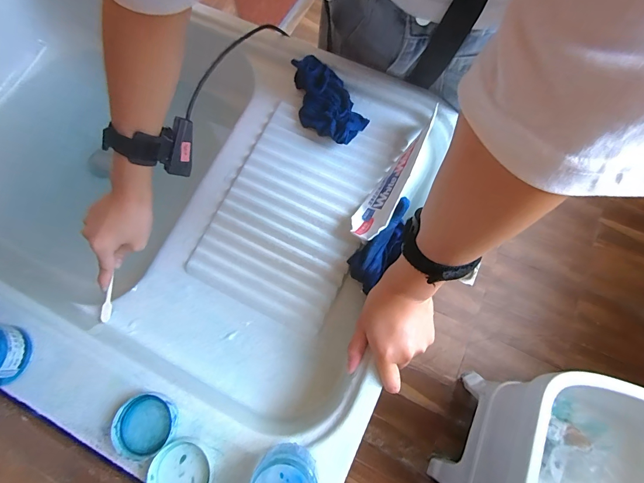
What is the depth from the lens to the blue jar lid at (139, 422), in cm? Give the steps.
Opposite edges: (143, 393), (143, 459)
Actual span parallel to the image plane: about 6.4 cm
Span in the image = 459 - 393 = 66 px
Focal length: about 330 px
Distance = focal length * actual span / span in the image = 330 * 6.4 / 66 = 32.0 cm
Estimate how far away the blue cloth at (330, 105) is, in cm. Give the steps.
Opposite edges: (293, 59), (349, 142)
Actual span parallel to the image plane: about 13.8 cm
Span in the image = sqrt((349 - 293)^2 + (142 - 59)^2) = 100 px
Distance = focal length * actual span / span in the image = 330 * 13.8 / 100 = 45.5 cm
